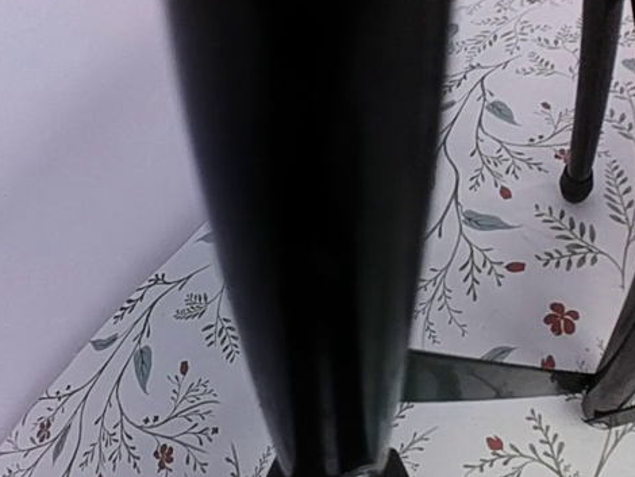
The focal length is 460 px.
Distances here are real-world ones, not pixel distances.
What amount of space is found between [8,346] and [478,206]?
1.017ft

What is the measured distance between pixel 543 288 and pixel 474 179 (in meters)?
0.083

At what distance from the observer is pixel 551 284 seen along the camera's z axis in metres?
0.201

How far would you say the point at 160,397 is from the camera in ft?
0.792

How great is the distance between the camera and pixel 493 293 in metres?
0.210

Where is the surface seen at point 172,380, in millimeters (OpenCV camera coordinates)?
(-83, 81, 246)

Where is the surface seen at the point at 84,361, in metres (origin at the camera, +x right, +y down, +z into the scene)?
(-0.159, 0.083, 0.280)

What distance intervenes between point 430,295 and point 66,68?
23.8 cm

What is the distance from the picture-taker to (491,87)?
0.304 metres

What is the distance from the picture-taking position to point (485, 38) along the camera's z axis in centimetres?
34.5

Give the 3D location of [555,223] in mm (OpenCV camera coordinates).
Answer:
(125, -8, 219)

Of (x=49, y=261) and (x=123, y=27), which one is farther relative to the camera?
(x=49, y=261)

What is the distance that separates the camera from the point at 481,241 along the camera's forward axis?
9.08 inches

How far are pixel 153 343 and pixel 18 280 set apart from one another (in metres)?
0.098

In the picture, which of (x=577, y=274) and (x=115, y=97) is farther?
(x=115, y=97)

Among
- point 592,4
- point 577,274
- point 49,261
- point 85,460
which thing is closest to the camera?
point 592,4

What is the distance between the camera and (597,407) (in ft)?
0.476

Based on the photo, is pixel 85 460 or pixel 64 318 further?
pixel 64 318

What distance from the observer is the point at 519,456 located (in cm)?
16.0

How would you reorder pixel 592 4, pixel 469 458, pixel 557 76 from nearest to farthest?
pixel 592 4
pixel 469 458
pixel 557 76

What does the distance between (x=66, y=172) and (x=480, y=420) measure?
0.857 ft

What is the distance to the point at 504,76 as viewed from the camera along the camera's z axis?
306mm

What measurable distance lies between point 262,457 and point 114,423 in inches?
4.06
